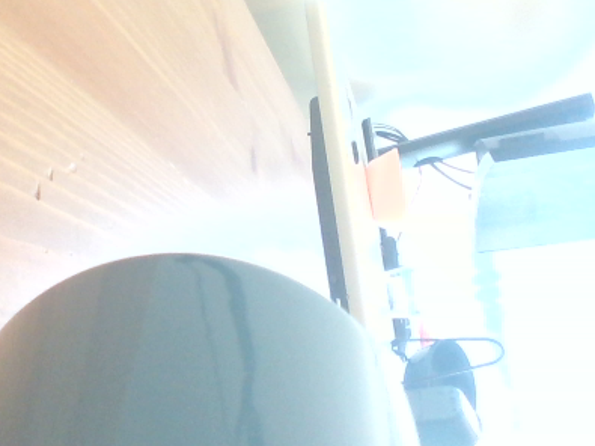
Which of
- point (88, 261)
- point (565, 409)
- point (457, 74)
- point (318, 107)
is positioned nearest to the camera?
point (88, 261)

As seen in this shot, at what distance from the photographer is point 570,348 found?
8.311 feet

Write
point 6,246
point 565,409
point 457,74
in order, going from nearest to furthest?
1. point 6,246
2. point 457,74
3. point 565,409

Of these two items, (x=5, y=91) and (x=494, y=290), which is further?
(x=494, y=290)

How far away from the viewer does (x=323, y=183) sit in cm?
101.2

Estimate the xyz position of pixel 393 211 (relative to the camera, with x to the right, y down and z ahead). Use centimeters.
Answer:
(14.7, -1.8, 140.7)

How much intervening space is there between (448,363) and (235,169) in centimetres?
73.5

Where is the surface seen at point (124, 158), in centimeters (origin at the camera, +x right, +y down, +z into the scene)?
(-5.5, -2.0, 28.8)

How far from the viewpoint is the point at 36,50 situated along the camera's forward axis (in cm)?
22.9

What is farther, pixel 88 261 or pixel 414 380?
pixel 414 380

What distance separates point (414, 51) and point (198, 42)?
1083 millimetres

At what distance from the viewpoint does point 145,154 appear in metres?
0.311

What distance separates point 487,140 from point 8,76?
1.147 m

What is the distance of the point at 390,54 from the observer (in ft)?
4.807

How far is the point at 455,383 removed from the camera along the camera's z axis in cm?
112.2

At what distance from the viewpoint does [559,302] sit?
253.6 centimetres

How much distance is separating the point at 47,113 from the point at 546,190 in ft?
4.752

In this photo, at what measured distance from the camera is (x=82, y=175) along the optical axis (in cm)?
24.7

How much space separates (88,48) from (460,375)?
922 millimetres

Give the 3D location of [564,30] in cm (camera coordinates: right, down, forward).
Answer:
(41.9, -30.4, 147.3)

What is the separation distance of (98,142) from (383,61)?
4.121ft

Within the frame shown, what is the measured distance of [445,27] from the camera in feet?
4.556

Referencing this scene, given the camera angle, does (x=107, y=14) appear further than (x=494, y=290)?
No
